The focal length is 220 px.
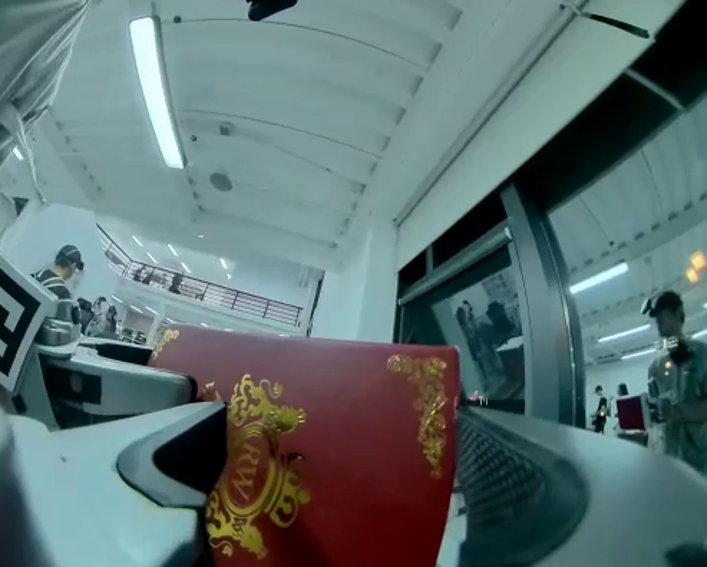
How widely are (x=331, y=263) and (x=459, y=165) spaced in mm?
1834

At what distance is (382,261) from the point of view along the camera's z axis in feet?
5.089

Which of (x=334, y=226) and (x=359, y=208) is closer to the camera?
(x=359, y=208)

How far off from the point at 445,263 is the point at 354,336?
672 mm

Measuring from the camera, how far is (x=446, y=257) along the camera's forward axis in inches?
43.47

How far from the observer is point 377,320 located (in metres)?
1.353

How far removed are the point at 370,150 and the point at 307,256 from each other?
1.432m

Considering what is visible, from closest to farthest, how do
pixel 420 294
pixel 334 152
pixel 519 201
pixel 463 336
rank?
pixel 519 201
pixel 463 336
pixel 420 294
pixel 334 152

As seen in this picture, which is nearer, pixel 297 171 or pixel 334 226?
pixel 297 171

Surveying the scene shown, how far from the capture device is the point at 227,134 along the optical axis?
55.88 inches

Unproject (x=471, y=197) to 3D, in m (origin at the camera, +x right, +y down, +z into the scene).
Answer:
(0.553, -0.410, 0.933)

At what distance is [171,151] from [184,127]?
13.69 inches

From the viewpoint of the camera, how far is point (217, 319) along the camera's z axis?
650.6 centimetres

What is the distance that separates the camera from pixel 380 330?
52.36 inches

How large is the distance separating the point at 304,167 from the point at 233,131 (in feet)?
2.179

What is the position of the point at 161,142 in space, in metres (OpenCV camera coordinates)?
(-1.385, -1.089, 1.107)

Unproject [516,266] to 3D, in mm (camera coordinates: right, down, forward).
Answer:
(576, -70, 671)

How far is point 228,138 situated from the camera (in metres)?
1.456

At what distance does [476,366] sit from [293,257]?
2.245m

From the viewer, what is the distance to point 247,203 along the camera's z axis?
2.153 m

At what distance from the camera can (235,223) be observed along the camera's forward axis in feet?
7.902

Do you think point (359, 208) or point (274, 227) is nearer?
point (359, 208)

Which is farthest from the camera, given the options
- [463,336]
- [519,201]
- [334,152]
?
[334,152]
